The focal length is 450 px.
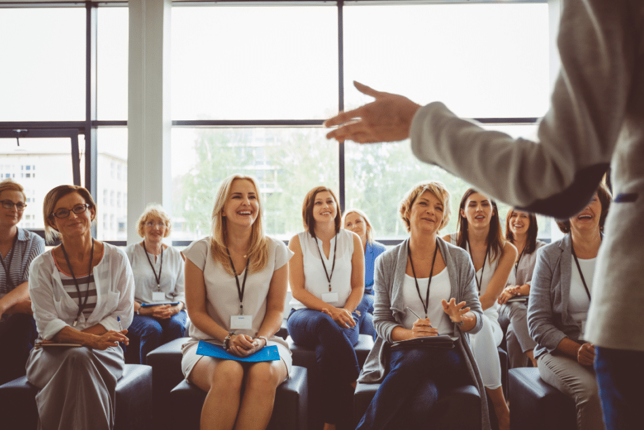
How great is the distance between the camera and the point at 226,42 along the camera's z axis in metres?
5.80

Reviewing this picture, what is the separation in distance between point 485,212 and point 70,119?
17.1 ft

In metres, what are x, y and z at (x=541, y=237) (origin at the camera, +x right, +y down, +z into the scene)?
(2.89, 0.30, 5.84)

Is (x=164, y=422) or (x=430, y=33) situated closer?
(x=164, y=422)

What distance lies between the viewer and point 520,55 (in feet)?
18.7

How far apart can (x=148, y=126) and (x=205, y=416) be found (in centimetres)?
427

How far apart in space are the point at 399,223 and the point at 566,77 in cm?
530

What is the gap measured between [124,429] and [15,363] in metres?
1.34

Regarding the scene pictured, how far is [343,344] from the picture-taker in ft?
9.47

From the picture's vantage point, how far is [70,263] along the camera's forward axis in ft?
8.42

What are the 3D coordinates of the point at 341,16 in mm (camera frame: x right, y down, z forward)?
(245, -2537, 5736)

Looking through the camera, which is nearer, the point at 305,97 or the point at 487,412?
the point at 487,412

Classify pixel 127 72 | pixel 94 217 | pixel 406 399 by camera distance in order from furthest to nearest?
pixel 127 72 → pixel 94 217 → pixel 406 399

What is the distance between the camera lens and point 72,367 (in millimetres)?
2244

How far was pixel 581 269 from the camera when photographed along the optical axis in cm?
249

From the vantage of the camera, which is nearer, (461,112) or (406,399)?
(406,399)

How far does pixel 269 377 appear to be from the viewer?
219 centimetres

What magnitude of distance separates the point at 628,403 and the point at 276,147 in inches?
213

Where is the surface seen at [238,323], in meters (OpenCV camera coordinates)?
(-0.47, 0.61, 2.52)

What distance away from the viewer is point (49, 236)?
2715mm

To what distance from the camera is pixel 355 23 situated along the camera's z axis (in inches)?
227

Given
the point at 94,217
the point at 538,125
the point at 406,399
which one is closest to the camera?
the point at 538,125

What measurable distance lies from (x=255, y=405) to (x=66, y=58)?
18.0ft
